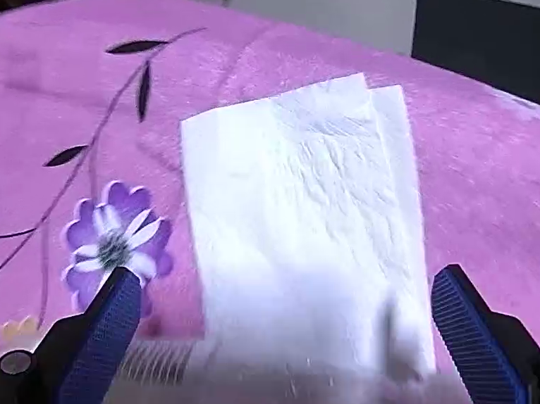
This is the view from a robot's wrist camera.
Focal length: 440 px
> In this image, is the white napkin located at (x=301, y=183) narrower than 16 centimeters?
Yes.
> From the camera, how far is the white napkin located at (x=301, y=183)? No need to be exact. Tell me briefly.
17 centimeters, roughly.
